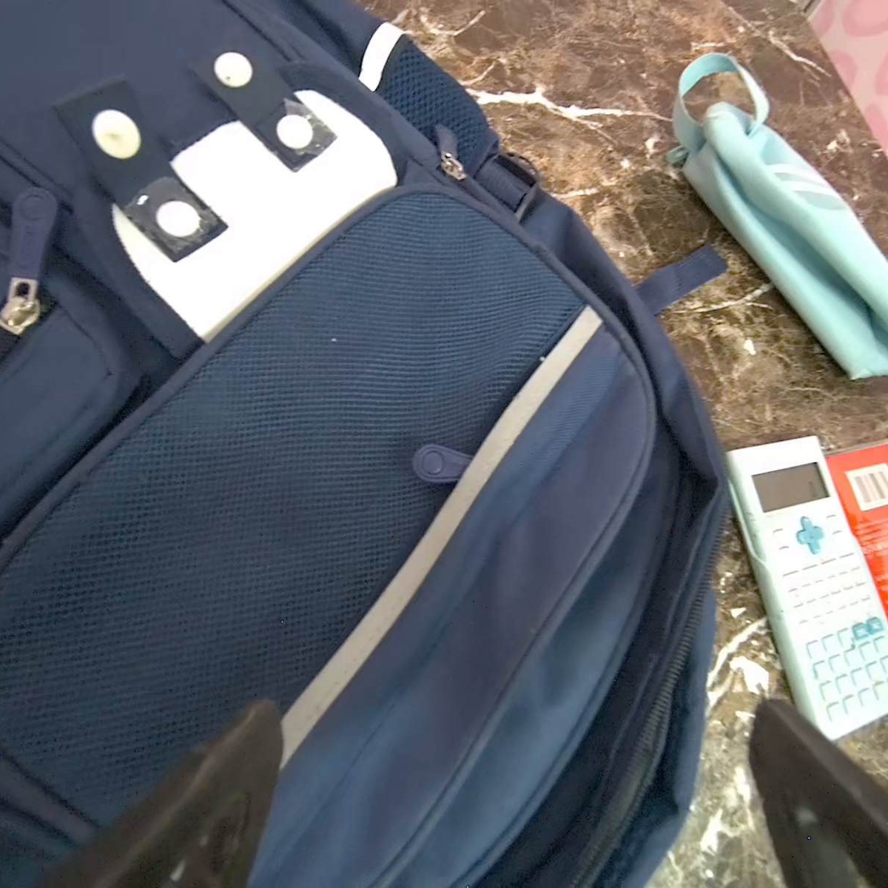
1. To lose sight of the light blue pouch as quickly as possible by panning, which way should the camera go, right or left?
left
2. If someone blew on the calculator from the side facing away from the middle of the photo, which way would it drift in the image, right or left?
left
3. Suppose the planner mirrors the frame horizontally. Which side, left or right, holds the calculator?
left
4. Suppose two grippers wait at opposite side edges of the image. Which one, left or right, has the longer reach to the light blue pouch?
left
